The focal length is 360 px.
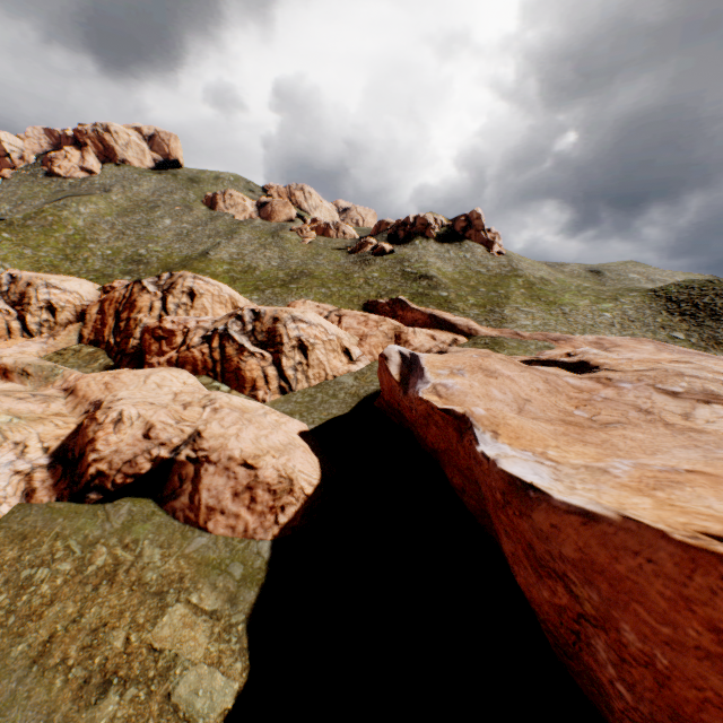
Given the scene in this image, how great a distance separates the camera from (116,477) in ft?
62.1

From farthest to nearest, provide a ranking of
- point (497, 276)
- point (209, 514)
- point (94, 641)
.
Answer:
point (497, 276) → point (209, 514) → point (94, 641)

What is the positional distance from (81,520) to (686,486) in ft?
78.9

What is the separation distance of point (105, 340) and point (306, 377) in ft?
73.3

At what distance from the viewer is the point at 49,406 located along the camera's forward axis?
2458 centimetres

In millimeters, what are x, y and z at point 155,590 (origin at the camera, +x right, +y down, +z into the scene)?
(-8474, 9403, 14859)

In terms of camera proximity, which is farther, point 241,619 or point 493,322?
point 493,322

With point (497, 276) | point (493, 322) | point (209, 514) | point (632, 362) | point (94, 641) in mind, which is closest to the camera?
point (94, 641)

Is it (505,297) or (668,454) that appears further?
(505,297)

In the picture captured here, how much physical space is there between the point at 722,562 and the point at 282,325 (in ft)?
95.5

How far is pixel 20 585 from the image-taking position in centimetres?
1489

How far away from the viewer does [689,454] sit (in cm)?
1184

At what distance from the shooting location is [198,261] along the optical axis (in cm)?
6462

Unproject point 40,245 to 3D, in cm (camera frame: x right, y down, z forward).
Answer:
(-5571, -2007, 6266)

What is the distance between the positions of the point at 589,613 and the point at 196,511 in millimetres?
16756

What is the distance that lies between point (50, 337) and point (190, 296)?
1392 centimetres

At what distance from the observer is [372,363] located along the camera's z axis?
35094 mm

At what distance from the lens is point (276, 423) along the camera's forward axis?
77.0 feet

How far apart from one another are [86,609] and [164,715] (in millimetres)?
5678

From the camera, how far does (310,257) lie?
74125 mm

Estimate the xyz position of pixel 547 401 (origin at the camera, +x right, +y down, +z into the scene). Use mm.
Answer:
(9165, 1978, 17828)

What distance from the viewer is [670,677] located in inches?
284

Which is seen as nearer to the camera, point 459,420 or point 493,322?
point 459,420
